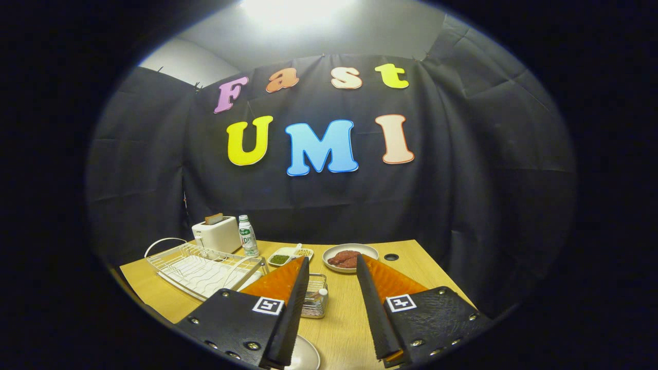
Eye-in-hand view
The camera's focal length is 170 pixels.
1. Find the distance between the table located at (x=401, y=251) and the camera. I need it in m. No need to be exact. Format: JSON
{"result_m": 0.61}
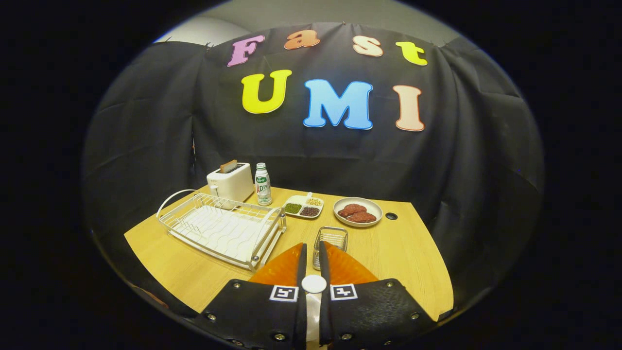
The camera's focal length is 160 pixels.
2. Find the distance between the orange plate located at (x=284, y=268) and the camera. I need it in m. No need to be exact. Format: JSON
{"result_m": 0.09}
